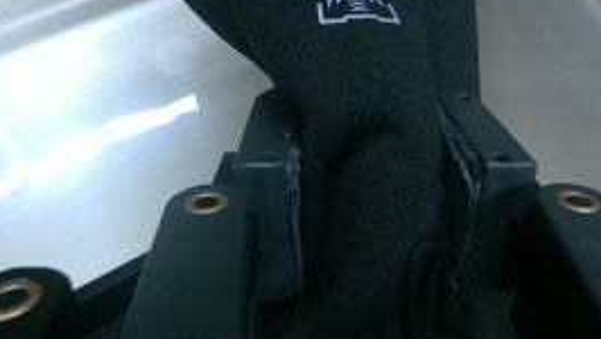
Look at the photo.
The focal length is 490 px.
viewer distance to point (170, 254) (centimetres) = 6.6
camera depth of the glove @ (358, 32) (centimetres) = 9.0
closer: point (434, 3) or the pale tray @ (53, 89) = point (434, 3)
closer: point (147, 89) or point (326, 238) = point (326, 238)
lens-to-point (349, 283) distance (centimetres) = 8.3
